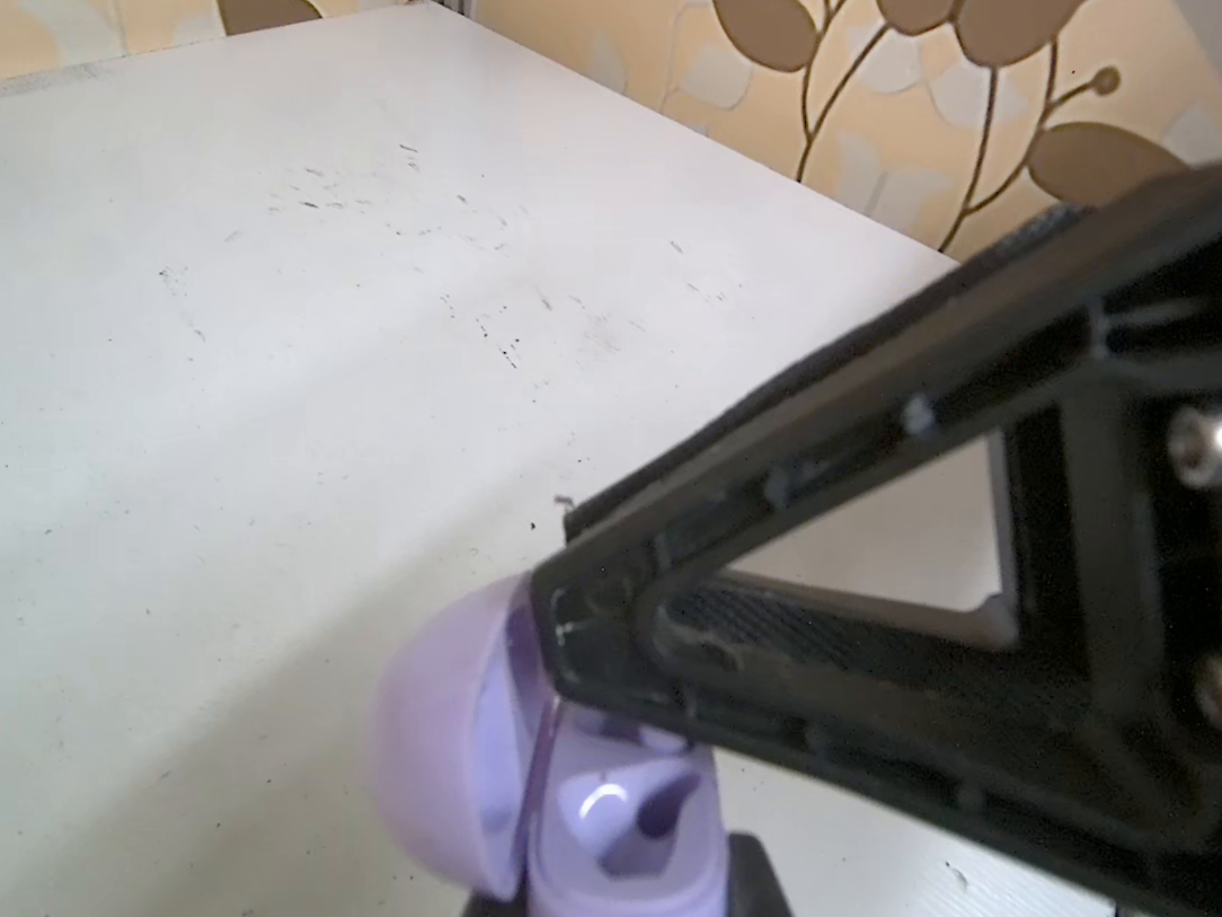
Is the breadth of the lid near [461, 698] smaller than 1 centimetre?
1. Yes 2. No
2
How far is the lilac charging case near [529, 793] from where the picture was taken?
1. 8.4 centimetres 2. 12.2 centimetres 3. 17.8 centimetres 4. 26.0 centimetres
1
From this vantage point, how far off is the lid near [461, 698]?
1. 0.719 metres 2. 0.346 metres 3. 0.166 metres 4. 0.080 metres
4
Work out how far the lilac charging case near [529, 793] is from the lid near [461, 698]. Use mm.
14 millimetres
